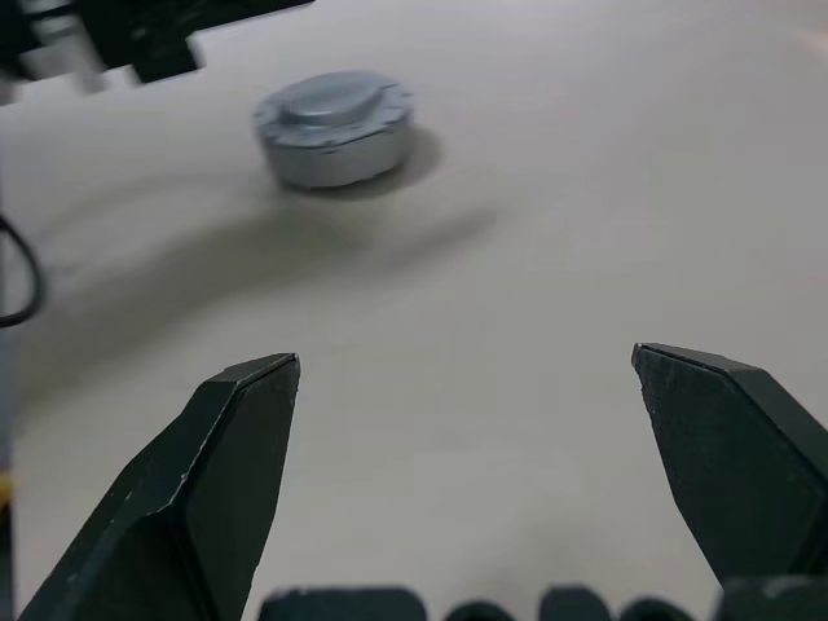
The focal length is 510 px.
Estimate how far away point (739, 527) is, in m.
0.073
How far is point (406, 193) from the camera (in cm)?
29.2
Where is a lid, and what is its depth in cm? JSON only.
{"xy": [334, 128], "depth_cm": 27.6}
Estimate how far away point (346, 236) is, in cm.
27.1
